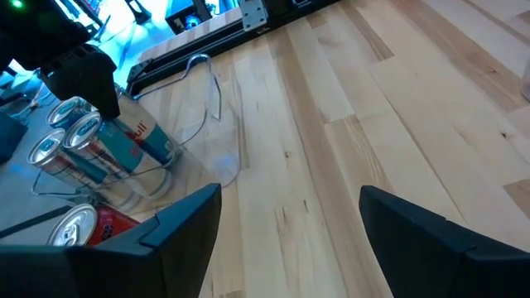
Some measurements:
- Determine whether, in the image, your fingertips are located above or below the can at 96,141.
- below
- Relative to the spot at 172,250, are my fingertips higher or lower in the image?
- higher
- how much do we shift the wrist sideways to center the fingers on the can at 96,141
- left: 20.3 cm
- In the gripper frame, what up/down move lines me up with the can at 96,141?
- down: 3.5 cm
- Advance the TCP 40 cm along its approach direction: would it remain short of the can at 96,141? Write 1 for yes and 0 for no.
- 0
